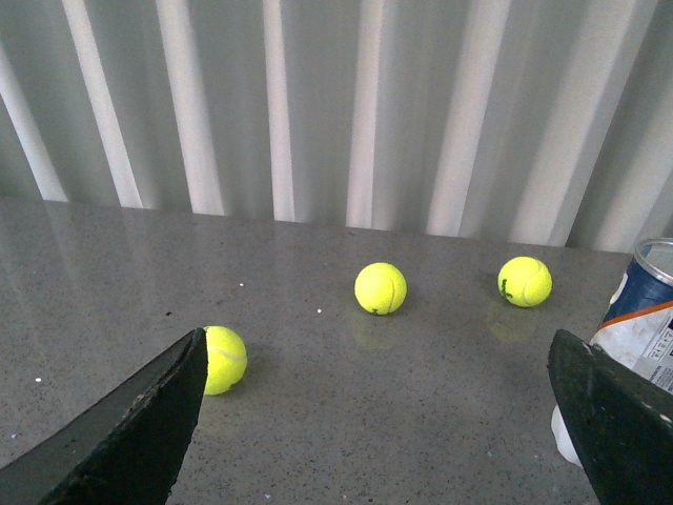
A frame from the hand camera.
What distance separates the can @ (x=644, y=317) from the surface at (x=150, y=147)? Measure in inches. Format: JSON
Answer:
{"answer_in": 31}
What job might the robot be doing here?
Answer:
Probably picking up tennis balls
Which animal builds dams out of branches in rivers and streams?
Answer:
Beavers build dams out of branches and mud.
Which object lies further away from the lens, the surface at (x=276, y=388) or the can @ (x=644, y=317)? Format: JSON
Answer:
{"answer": "surface at (x=276, y=388)"}
What's the camera depth reading for the surface at (x=378, y=417)? Measure in inches. Format: JSON
Answer:
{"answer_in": 16}
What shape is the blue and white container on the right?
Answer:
A cylinder
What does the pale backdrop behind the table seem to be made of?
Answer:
It looks like a folded sheet of fabric, like a curtain.
Checking: how far is the surface at (x=536, y=71) from my camera right now? Measure in inches. Format: JSON
Answer:
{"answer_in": 24}
